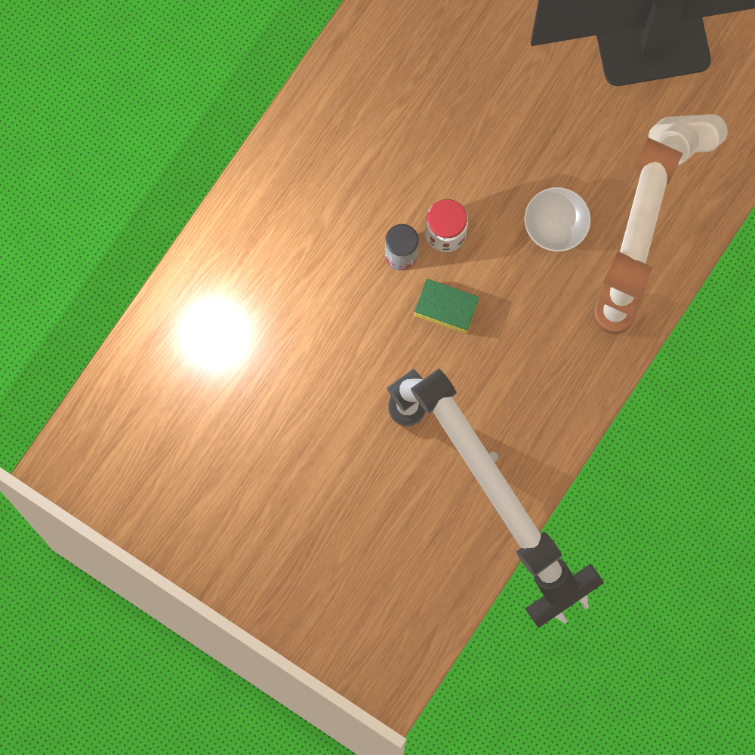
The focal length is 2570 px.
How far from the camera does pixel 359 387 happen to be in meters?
5.117

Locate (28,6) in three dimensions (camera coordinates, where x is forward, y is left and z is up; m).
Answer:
(6.268, 0.852, 0.905)

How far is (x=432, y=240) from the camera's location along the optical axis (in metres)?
5.116

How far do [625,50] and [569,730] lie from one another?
5.338 ft

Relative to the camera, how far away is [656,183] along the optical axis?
4631 millimetres

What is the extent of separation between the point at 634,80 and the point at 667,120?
44.4 centimetres

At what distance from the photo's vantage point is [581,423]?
5.104 metres

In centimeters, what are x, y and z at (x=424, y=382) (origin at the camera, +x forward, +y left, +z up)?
(463.7, -8.5, -0.9)

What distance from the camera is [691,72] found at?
524.2 centimetres

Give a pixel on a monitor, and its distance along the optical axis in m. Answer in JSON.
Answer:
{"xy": [636, 33], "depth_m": 5.257}

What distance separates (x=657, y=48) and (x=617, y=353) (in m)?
0.635

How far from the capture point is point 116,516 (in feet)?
16.612

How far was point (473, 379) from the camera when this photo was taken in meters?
5.121

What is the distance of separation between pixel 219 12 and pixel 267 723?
1728 mm

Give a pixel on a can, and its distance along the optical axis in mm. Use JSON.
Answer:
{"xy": [402, 247], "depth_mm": 5049}

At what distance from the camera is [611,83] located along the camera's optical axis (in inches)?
206.19

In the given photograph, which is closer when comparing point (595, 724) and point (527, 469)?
point (527, 469)

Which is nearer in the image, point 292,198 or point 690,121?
point 690,121

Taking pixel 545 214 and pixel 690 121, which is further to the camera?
pixel 545 214
